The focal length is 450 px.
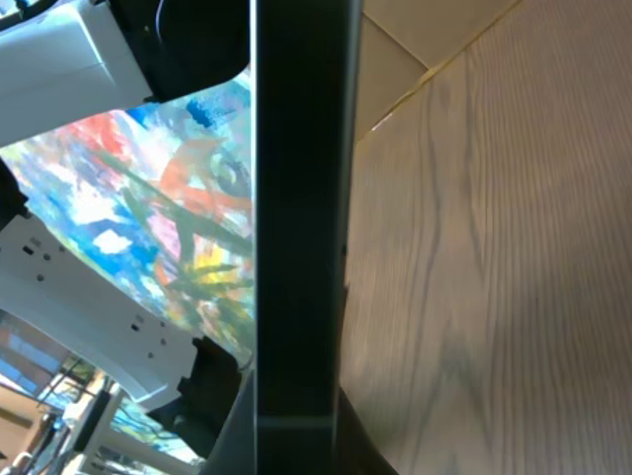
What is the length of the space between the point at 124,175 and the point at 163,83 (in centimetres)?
97.8

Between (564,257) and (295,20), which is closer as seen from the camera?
(295,20)

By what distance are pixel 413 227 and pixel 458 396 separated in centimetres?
23.0

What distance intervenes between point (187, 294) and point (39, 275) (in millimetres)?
1174

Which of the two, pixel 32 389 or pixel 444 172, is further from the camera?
pixel 32 389

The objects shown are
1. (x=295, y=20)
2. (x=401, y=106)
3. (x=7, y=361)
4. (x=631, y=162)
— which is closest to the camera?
(x=295, y=20)

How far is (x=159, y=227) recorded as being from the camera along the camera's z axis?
1224mm

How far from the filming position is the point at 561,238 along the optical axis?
0.36 m

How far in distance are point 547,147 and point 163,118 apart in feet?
2.47

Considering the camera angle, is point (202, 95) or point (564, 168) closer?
point (564, 168)

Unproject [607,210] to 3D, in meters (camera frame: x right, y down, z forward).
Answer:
(0.210, -0.020, 0.345)

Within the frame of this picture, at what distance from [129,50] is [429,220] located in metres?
0.40

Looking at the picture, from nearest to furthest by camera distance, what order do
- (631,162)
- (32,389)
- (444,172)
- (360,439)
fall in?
1. (360,439)
2. (631,162)
3. (444,172)
4. (32,389)

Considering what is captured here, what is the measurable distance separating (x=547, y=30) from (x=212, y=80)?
1.577 ft

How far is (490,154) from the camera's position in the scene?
1.645ft

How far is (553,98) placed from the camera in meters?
0.47

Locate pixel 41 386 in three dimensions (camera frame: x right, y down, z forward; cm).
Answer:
(-136.7, 74.1, 213.4)

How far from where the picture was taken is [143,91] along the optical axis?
0.21 meters

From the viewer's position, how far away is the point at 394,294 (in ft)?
1.66

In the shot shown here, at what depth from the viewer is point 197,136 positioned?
0.95 m

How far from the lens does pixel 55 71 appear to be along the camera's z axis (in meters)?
0.21

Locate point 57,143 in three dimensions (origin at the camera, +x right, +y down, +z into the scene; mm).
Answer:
(-635, -232, 1057)

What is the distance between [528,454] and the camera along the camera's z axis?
295mm
